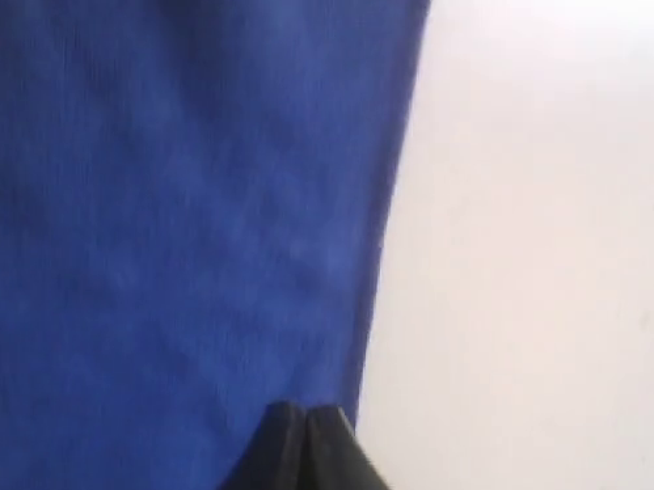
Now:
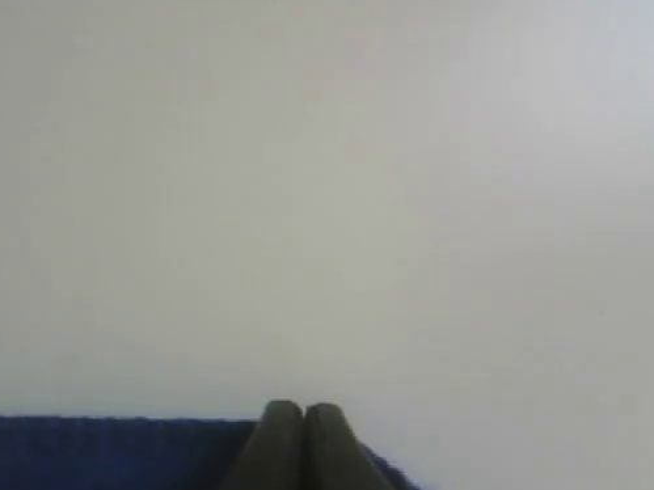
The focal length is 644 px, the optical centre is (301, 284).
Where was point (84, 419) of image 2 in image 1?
out of view
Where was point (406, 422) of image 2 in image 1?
out of view
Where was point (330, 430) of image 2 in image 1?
on the gripper
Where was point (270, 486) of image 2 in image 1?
on the gripper
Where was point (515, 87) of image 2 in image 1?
out of view
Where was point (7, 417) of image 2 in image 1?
out of view
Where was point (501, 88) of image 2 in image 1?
out of view
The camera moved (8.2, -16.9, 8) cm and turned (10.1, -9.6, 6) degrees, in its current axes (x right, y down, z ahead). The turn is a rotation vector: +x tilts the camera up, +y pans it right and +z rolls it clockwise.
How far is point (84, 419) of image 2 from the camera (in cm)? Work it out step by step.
Match in image 1: out of view, so can't triangulate
Estimated depth ~ 11.4 cm
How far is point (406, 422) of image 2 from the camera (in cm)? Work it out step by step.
Match in image 1: out of view, so can't triangulate
Estimated depth ~ 12.4 cm
